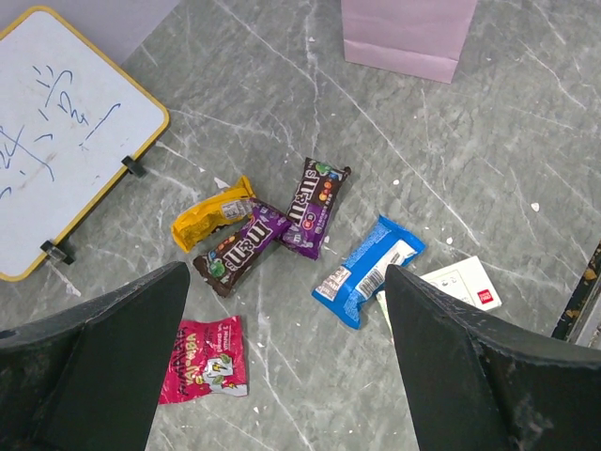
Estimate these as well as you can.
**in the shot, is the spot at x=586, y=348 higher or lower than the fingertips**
lower

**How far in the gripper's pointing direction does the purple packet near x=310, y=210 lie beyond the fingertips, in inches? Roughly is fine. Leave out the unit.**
8

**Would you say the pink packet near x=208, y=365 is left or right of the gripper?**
left

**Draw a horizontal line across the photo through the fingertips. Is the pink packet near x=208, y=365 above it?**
no

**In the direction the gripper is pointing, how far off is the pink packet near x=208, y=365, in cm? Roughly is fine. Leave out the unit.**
6

